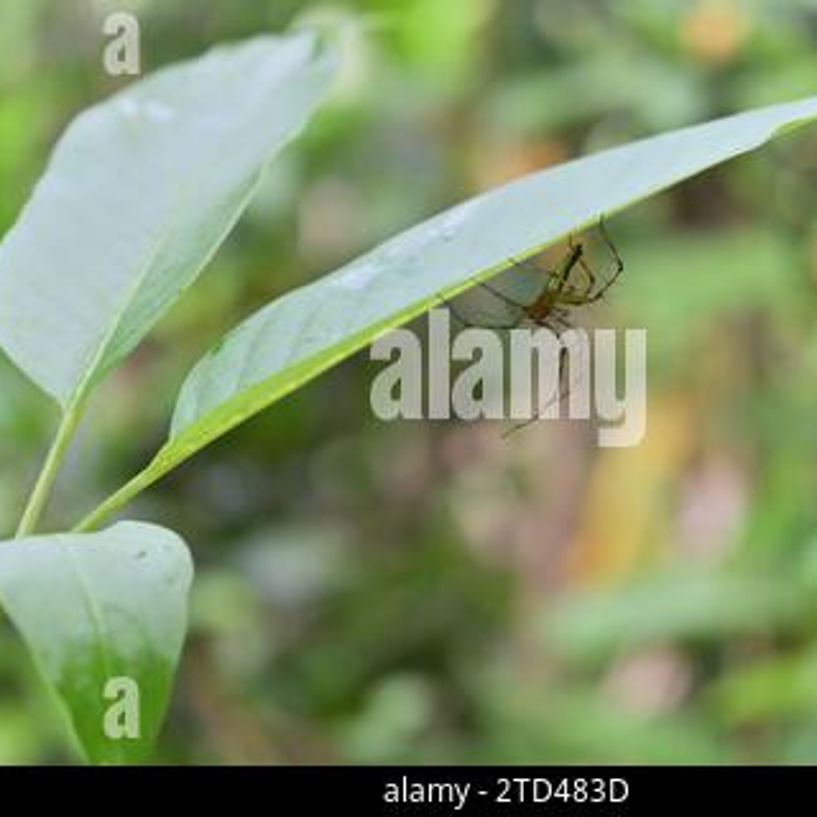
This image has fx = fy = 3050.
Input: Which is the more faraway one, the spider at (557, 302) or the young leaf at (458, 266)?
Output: spider
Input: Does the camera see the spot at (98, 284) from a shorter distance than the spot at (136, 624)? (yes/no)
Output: No
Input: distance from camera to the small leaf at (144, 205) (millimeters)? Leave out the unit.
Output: 394
